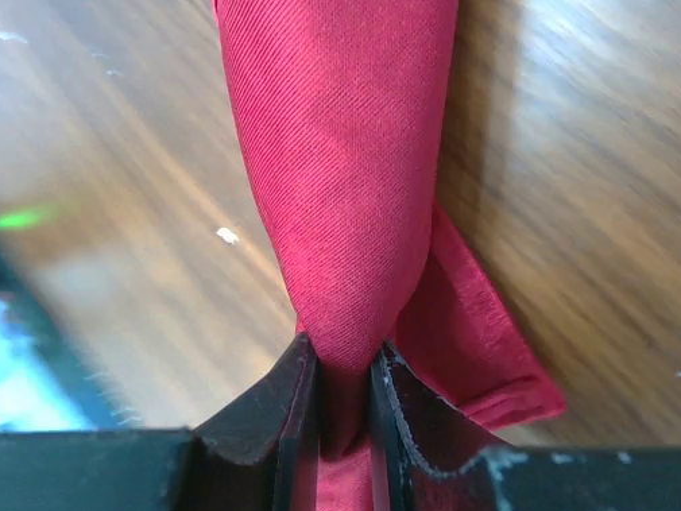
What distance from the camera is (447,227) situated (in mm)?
123

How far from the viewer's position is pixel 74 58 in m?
0.207

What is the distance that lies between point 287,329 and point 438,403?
0.102 meters

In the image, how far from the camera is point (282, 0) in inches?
3.68

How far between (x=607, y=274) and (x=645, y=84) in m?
0.037

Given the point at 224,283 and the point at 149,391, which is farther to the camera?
the point at 149,391

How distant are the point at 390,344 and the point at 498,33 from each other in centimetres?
7.2

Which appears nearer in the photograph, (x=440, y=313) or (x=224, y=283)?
(x=440, y=313)

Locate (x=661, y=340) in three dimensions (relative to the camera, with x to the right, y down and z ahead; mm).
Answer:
(64, 17, 104)

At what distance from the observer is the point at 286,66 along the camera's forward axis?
9.7 centimetres

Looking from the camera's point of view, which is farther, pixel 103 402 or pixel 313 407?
pixel 103 402

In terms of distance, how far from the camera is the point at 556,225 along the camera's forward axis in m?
0.109

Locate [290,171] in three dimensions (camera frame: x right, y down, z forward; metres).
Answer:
(-0.010, -0.016, 0.104)

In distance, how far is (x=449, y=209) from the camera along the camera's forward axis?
0.408ft

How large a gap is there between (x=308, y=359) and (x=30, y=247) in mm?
285

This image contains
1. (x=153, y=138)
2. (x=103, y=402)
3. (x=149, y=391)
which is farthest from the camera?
(x=103, y=402)

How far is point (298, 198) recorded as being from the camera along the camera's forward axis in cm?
10.5

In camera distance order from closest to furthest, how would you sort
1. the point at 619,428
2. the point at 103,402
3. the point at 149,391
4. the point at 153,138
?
the point at 619,428
the point at 153,138
the point at 149,391
the point at 103,402

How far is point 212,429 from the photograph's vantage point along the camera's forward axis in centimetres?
8.0

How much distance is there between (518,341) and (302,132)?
2.64 inches

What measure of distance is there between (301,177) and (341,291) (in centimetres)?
2.4

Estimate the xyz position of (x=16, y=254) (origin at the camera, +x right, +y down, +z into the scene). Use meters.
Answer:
(-0.217, -0.001, 0.357)

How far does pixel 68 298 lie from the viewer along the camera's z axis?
0.325m
